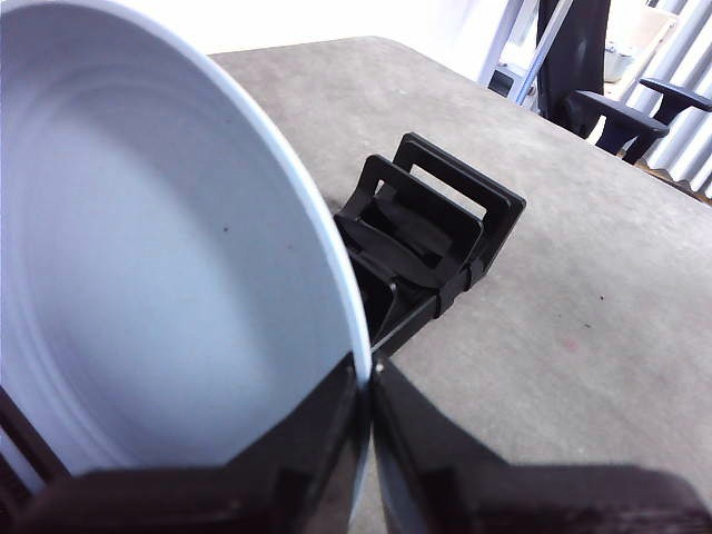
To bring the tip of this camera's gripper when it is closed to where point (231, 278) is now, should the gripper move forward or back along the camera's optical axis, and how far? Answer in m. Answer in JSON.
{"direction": "forward", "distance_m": 0.019}

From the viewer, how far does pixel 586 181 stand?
25.90 inches

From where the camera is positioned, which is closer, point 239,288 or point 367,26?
point 239,288

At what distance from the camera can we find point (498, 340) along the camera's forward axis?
1.260 ft

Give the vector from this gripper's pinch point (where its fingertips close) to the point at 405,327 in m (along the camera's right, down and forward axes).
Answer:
(0.028, 0.014, 0.211)

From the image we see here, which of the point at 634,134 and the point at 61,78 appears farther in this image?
the point at 634,134

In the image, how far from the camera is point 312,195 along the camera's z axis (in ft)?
0.370

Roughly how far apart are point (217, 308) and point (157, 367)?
0.108ft

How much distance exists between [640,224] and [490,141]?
21.0cm

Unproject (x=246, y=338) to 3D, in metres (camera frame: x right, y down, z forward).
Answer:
(-0.036, 0.022, 0.156)

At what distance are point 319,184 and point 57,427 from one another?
1.098 feet

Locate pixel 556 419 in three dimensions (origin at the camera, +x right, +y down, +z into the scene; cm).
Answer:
(12.9, 10.2, 34.0)

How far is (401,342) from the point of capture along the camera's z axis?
1.138 feet

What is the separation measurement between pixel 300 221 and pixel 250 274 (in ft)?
0.089

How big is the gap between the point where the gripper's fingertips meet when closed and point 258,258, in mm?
44

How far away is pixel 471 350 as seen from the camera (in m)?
0.368

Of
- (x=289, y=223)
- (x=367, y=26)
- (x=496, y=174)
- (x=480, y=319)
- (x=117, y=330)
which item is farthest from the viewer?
(x=367, y=26)

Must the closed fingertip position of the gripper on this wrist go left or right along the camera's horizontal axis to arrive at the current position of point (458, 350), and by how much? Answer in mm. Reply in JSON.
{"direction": "right", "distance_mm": 68}

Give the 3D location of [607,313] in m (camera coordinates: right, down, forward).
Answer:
(0.216, 0.040, 0.451)

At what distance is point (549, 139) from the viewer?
0.734m

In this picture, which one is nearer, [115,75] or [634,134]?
[115,75]

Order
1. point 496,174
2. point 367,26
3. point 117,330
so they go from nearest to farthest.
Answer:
point 117,330 → point 496,174 → point 367,26

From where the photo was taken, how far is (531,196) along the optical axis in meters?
0.585

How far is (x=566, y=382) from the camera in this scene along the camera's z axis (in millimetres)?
370

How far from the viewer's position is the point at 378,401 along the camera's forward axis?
0.341 feet

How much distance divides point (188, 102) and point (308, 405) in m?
0.086

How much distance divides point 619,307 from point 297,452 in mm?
450
